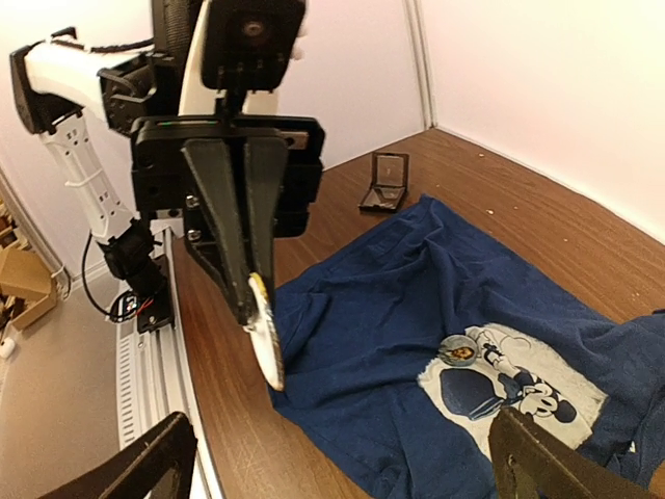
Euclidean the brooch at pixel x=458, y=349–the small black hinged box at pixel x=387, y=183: 39.2 centimeters.
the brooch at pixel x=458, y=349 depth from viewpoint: 35.1 centimeters.
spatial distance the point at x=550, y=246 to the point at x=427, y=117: 56.6 centimeters.
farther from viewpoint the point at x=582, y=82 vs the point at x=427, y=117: The point at x=427, y=117.
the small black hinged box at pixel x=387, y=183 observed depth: 66.6 centimeters.
